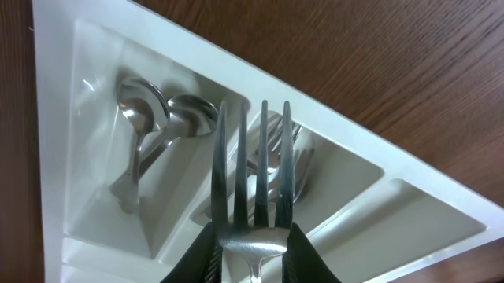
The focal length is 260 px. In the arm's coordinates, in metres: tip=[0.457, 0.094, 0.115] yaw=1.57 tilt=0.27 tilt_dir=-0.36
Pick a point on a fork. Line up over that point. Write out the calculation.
Fork: pixel (257, 242)
Where the gripper would land: (249, 234)
Offset right in the picture ≈ 0.004 m
Offset up in the picture ≈ 0.003 m
Picture right, in the arm's axes = (cos(yaw), sin(yaw)) = (cos(1.57), sin(1.57)) = (0.001, 1.000)
Picture up, in the arm's axes = (-sin(yaw), cos(yaw)) = (-1.000, 0.001)
Move = offset right × picture right + offset up × picture up = 0.004 × (0.001, 1.000) + 0.003 × (-1.000, 0.001) = (-0.003, 0.004) m
Target = tip + move = (0.457, 0.094) + (-0.003, 0.004) = (0.454, 0.098) m
Distance to move = √((-0.003)² + 0.004²) = 0.005 m
Already lined up (within 0.02 m)? 0.005 < 0.02, so yes
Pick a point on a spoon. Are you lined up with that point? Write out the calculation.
Spoon: pixel (140, 99)
Where the gripper would land: (249, 234)
Offset right in the picture ≈ -0.089 m
Offset up in the picture ≈ -0.005 m, after correcting for the viewing angle (in raw pixels, the point is above the landing spot)
Picture right, in the arm's axes = (cos(yaw), sin(yaw)) = (cos(1.57), sin(1.57)) = (0.001, 1.000)
Picture up, in the arm's axes = (-sin(yaw), cos(yaw)) = (-1.000, 0.001)
Move = offset right × picture right + offset up × picture up = -0.089 × (0.001, 1.000) + (-0.005) × (-1.000, 0.001) = (0.005, -0.089) m
Target = tip + move = (0.457, 0.094) + (0.005, -0.089) = (0.462, 0.005) m
Distance to move = √(0.005² + (-0.089)²) = 0.089 m
Lined up (within 0.02 m)? 0.089 ≥ 0.02, so no
